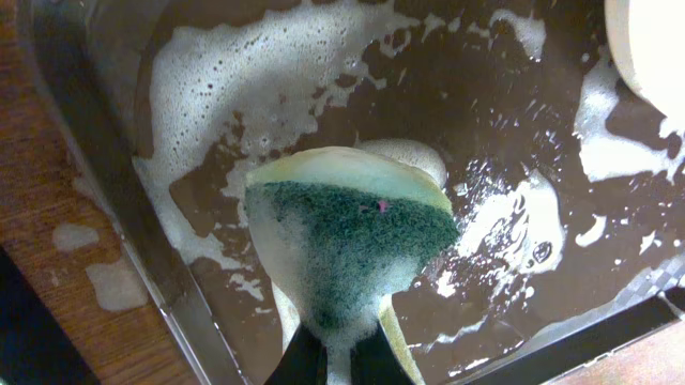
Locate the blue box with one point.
The camera can't see the blue box from here.

